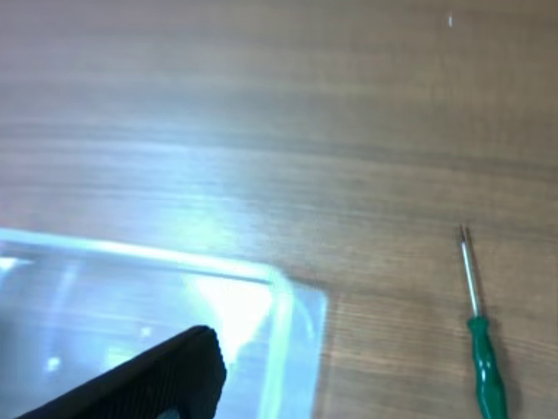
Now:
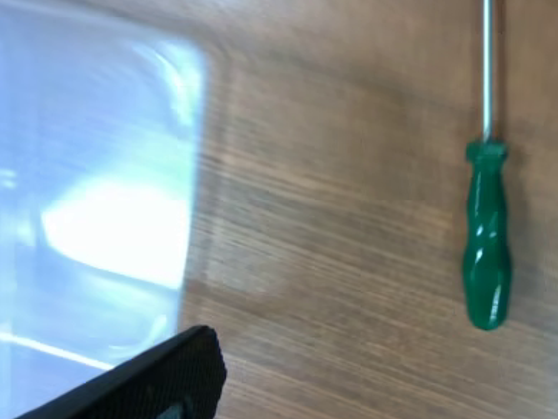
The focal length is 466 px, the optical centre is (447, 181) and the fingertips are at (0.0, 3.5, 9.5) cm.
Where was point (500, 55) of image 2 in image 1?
[475, 272]
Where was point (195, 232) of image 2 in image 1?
[314, 406]
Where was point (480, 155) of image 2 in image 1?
[474, 324]
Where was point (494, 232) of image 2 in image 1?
[489, 364]
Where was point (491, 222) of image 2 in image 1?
[486, 358]
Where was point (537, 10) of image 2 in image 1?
[488, 249]
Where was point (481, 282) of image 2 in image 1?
[488, 399]
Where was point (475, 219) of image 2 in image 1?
[477, 359]
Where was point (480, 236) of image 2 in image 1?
[481, 367]
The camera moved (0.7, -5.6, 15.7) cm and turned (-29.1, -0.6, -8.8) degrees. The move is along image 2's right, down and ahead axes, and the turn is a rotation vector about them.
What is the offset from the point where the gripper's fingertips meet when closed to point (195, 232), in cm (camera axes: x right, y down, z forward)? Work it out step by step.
In image 1: (314, 406)
Lens distortion: small
With the camera's turn undone = (314, 406) rotated by (29.1, 0.6, 8.8) degrees = (318, 135)
Disparity in x = 318 - 195 = 123 px
Pixels from centre = 318 - 447 = -129 px
Depth = (focal length · move right - pixels from centre · move ahead) / disparity = (466 · 0.7 - (-129) · 15.7) / 123 = (326.2 - (-2025.3)) / 123 = 2351.5 / 123 = 19.1 cm
Right of the camera = (x - centre x) · depth / focal length = (195 - 447) · 19.1 / 466 = -10.3 cm
Down from the camera = (y - centre y) · depth / focal length = (232 - 181) · 19.1 / 466 = 2.1 cm
From the fingertips = (right, down, depth) - fingertips = (-10.3, 2.1, 19.1) - (0.0, 3.5, 9.5) = (-10.3, -1.4, 9.6) cm
If I closed now, would that point be between the fingertips? no
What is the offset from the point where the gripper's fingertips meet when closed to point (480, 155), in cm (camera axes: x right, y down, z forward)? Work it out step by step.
In image 1: (474, 324)
Lens distortion: small
With the camera's turn undone = (474, 324) rotated by (29.1, 0.6, 8.8) degrees = (475, 85)
Disparity in y = 85 - 155 = -70 px
Pixels from centre = 85 - 181 = -96 px
Depth = (focal length · move down - pixels from centre · move ahead) / disparity = (466 · (-5.6) - (-96) · 15.7) / (-70) = (-2609.6 - (-1507.2)) / (-70) = -1102.4 / (-70) = 15.7 cm
Right of the camera = (x - centre x) · depth / focal length = (480 - 447) · 15.7 / 466 = 1.1 cm
Down from the camera = (y - centre y) · depth / focal length = (155 - 181) · 15.7 / 466 = -0.9 cm
From the fingertips = (right, down, depth) - fingertips = (1.1, -0.9, 15.7) - (0.0, 3.5, 9.5) = (1.1, -4.4, 6.2) cm
If I closed now, would that point be between the fingertips? no
